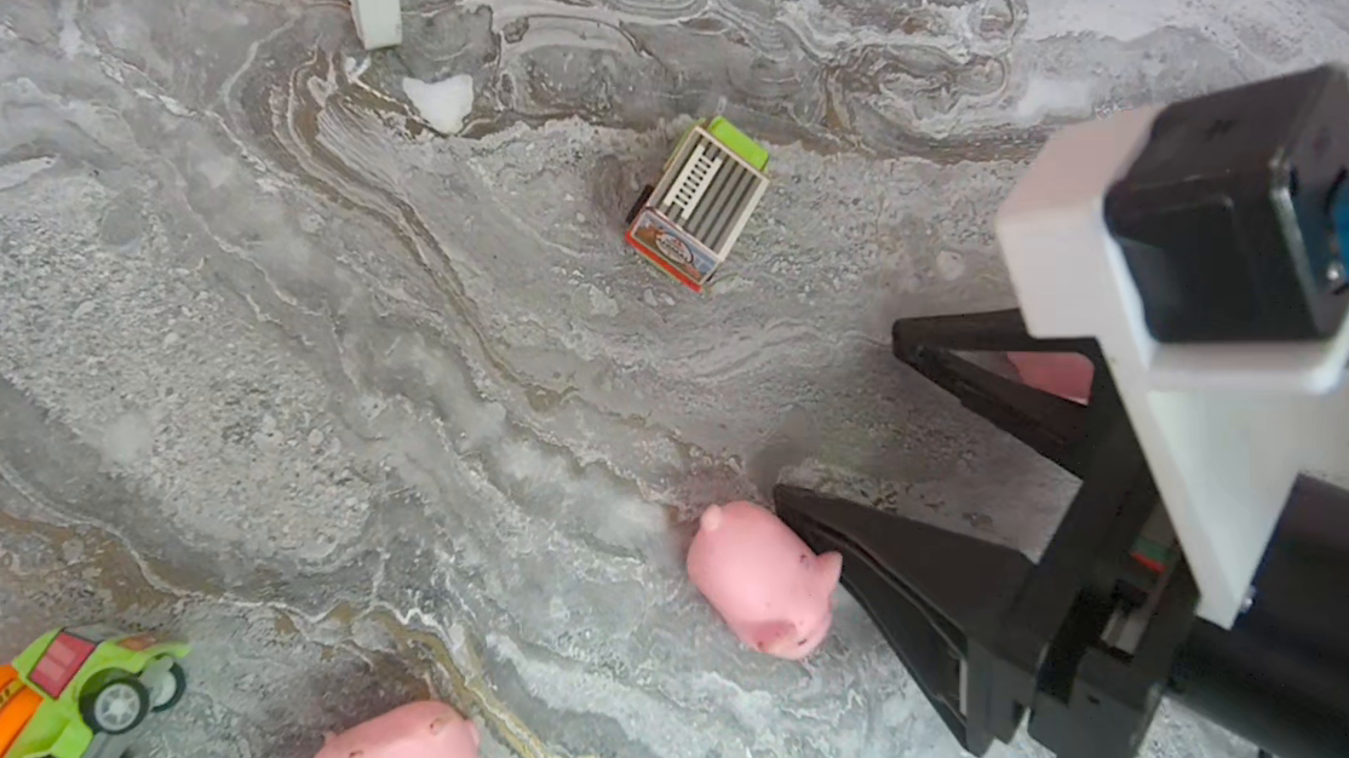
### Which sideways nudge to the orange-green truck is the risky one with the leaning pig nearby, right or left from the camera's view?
right

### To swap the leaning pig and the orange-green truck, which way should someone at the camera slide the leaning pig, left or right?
left

